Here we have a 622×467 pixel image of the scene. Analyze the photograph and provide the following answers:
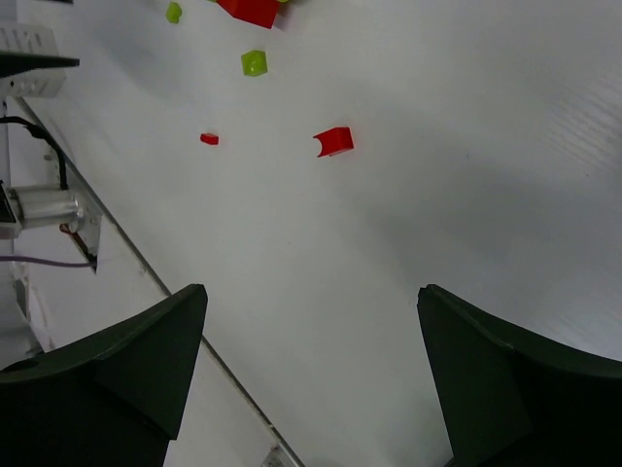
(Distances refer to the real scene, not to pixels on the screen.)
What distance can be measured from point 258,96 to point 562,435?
31.6cm

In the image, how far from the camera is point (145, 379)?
0.318 feet

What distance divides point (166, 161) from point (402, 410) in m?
0.353

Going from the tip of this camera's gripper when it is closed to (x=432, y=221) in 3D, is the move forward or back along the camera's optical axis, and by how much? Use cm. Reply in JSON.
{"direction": "forward", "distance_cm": 10.1}

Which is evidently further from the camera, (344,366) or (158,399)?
(344,366)

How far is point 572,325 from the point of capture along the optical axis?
0.694ft

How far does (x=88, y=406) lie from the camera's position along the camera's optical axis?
0.240 feet

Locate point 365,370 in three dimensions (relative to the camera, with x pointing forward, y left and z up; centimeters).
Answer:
(31.3, -3.9, -10.8)

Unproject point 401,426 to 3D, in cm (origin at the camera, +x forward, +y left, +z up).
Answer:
(30.1, -6.6, -14.9)

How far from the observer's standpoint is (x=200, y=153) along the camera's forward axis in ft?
1.282

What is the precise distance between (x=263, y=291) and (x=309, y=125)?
16.5 cm

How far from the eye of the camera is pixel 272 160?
0.329 metres

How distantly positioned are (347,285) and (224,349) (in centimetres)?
20.7

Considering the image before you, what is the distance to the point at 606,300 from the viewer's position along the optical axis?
7.83 inches

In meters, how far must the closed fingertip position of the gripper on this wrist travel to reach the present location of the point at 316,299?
0.185

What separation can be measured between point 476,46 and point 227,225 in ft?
0.880

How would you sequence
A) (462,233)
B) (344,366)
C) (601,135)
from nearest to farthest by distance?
(601,135) → (462,233) → (344,366)

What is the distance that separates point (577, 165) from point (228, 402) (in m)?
0.421

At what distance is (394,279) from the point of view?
0.278 meters

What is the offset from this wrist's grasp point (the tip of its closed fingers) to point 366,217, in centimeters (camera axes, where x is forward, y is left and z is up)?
(13.3, -3.9, 3.7)

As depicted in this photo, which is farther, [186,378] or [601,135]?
[601,135]

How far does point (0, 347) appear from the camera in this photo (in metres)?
1.168

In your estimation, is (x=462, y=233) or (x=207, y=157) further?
(x=207, y=157)

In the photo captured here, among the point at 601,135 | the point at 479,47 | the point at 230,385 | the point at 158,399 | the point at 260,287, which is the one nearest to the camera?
the point at 158,399

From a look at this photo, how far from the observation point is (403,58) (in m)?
0.239

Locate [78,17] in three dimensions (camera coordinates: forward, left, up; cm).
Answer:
(49.7, 31.5, 28.9)

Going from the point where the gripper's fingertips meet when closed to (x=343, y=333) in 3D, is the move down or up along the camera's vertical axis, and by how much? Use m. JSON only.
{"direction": "down", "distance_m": 0.057}
